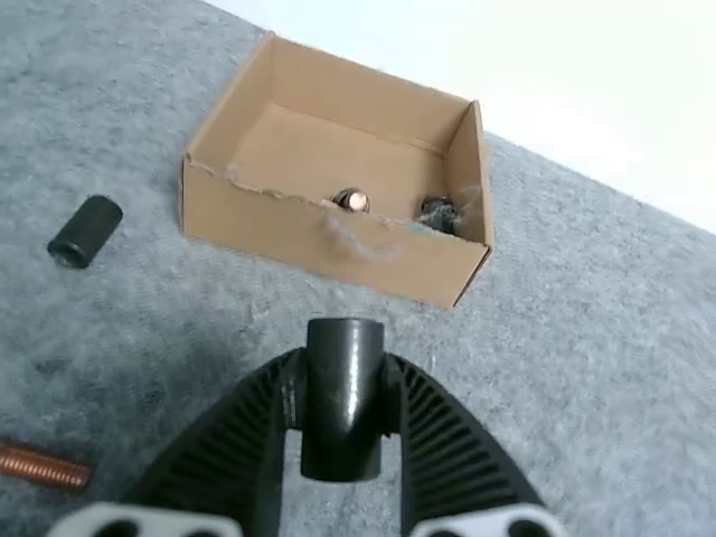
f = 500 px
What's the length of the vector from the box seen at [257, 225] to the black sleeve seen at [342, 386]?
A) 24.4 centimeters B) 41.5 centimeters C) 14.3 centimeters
C) 14.3 centimeters
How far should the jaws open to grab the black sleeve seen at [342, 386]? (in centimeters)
1.9 centimeters
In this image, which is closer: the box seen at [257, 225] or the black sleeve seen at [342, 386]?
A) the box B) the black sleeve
B) the black sleeve
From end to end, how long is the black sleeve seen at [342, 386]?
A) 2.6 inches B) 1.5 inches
B) 1.5 inches
